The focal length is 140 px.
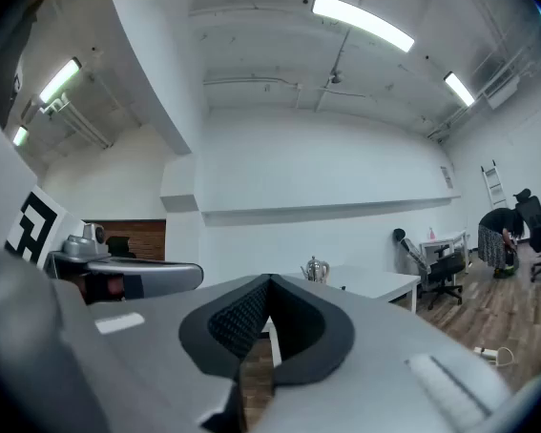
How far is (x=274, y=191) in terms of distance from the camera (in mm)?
1590

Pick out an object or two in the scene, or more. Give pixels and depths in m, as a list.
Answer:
- kettle [315, 271]: 0.976 m

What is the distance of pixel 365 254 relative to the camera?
1659mm

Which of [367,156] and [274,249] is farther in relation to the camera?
[367,156]

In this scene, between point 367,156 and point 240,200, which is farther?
point 367,156

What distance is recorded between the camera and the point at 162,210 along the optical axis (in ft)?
4.941

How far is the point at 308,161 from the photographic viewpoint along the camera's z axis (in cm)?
170.0

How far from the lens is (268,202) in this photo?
155.8 centimetres

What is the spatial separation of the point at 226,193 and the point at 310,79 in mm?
1910

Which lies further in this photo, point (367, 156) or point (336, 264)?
point (367, 156)

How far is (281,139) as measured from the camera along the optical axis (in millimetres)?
1748

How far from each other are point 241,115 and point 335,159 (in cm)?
147.8

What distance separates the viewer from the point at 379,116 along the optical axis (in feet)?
6.361

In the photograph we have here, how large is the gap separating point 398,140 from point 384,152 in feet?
2.156

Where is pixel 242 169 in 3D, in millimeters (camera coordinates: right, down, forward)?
(-328, -552, 1625)

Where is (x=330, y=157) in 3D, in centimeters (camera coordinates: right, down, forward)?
(80.0, -77.6, 173.5)

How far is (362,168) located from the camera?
173.9 centimetres

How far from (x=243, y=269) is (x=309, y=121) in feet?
7.259
